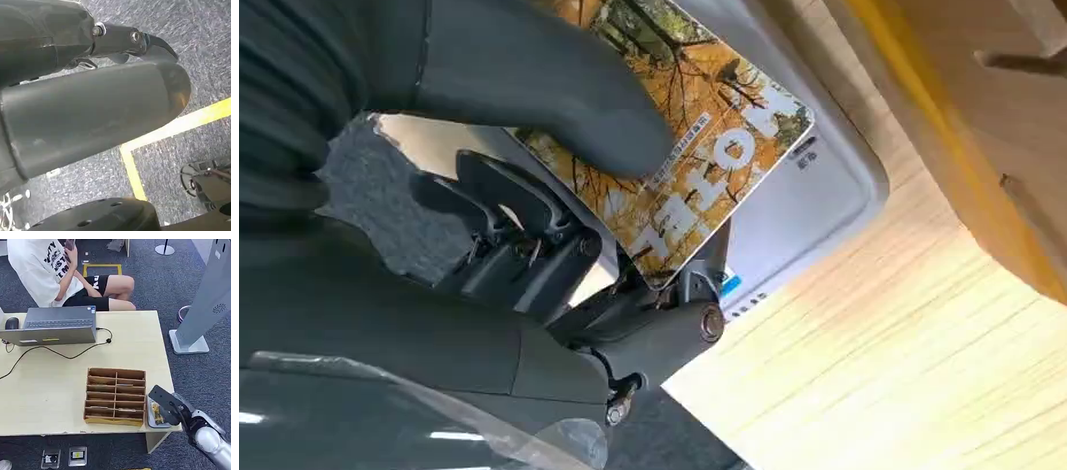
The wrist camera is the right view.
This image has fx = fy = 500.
The range from the camera to the point at 937,422 is 19.5cm.
Of the card seen at 683,128 and the point at 889,135, the one nearer the lens is the card seen at 683,128.
The camera sees the point at 675,286 at a depth of 12.7cm.
As far as I can tell, the white sensor seen at 819,190 is 14.1cm from the camera.
Between the point at 693,79 and the point at 916,250, the more distant from the lens is the point at 916,250.
The z-distance from the camera to the point at 775,386 is 19.3cm.
